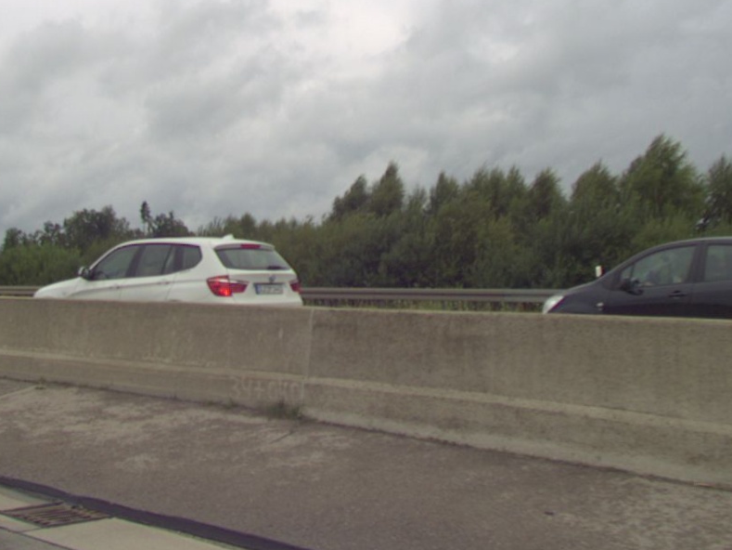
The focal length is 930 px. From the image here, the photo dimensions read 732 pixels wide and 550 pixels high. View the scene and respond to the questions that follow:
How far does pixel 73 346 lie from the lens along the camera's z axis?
31.3ft

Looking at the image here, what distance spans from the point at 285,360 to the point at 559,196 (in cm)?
5407

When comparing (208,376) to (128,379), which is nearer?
(208,376)

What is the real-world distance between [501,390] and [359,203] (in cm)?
6126

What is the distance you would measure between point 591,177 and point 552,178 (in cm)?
536

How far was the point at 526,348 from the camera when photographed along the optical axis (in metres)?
6.53

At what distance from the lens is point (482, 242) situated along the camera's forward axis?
171ft

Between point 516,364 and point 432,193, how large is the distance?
62145 millimetres

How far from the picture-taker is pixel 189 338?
856cm

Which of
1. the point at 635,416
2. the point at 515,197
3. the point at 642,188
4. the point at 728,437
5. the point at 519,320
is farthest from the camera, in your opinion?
the point at 515,197

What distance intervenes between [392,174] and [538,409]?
62.5 metres

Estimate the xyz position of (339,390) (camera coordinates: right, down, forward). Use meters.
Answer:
(-0.23, 0.89, 7.43)

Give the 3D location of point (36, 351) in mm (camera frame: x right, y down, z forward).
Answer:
(-3657, 834, 9944)

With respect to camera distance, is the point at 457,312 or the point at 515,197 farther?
the point at 515,197

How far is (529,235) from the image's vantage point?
54531mm

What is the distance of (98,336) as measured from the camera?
9331 mm

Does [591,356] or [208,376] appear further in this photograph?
[208,376]

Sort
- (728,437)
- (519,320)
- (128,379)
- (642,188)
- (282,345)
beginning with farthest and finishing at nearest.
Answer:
(642,188)
(128,379)
(282,345)
(519,320)
(728,437)

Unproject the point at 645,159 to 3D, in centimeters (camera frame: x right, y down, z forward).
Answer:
(1577, -641, 5501)

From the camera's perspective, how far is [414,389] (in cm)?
701

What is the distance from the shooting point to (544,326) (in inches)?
254

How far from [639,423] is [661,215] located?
4868 centimetres

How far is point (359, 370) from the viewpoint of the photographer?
738 cm
